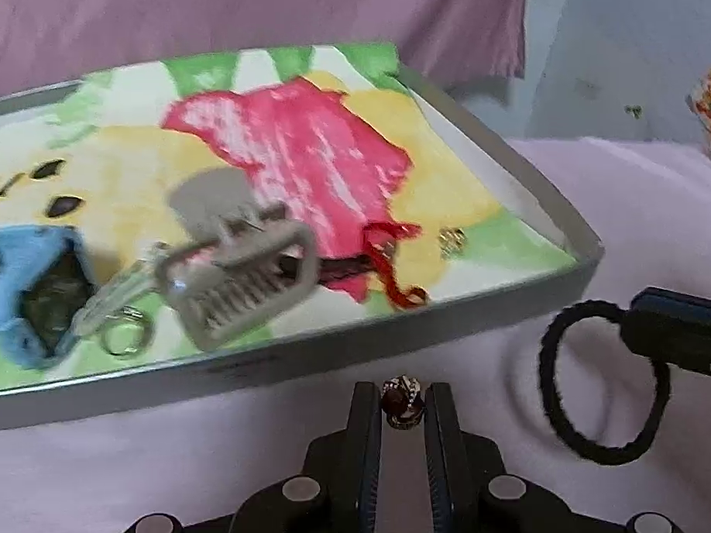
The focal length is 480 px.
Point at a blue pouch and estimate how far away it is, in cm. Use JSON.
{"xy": [22, 294], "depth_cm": 12.5}
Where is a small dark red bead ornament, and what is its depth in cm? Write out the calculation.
Position in the image: (403, 403)
Edges: (399, 376), (405, 430)
Apparent span = √((405 − 399)² + (430 − 376)²) = 54 px
Actual span ≈ 1.5 cm
Depth = focal length × actual span / apparent span = 480 × 1.5 / 54 = 13.3 cm
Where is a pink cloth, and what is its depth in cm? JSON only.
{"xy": [22, 511], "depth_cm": 10.6}
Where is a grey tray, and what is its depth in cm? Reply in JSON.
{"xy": [409, 341], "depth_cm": 18.1}
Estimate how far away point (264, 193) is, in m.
0.248
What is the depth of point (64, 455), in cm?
12.5
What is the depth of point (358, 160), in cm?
28.9
